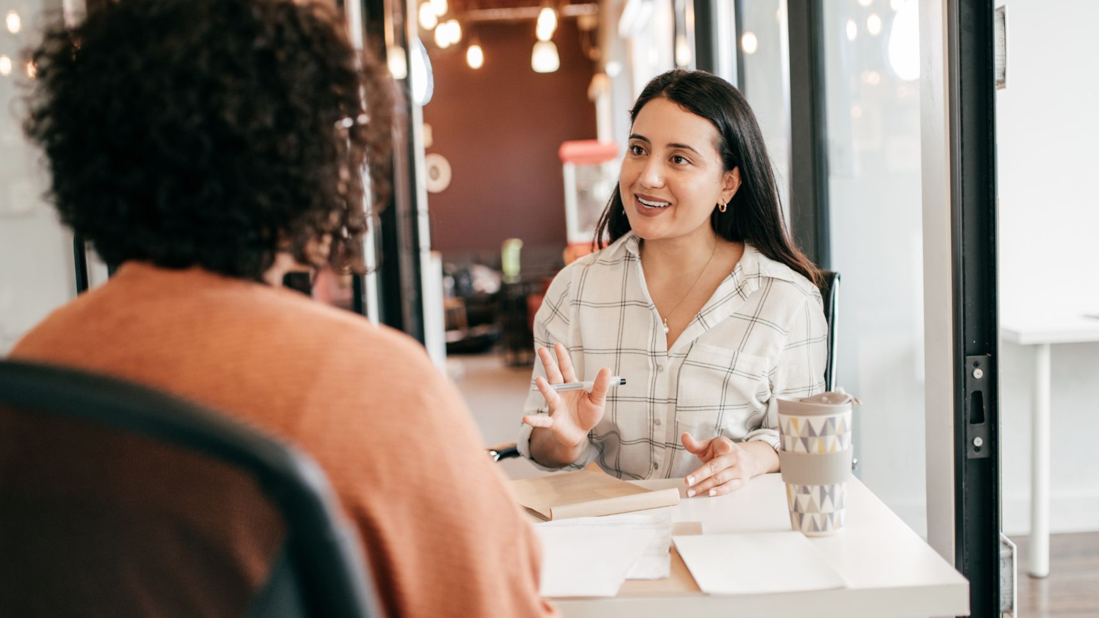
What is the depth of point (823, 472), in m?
1.260
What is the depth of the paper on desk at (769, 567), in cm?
114.7
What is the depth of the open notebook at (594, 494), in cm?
139.8
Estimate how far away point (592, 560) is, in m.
1.183
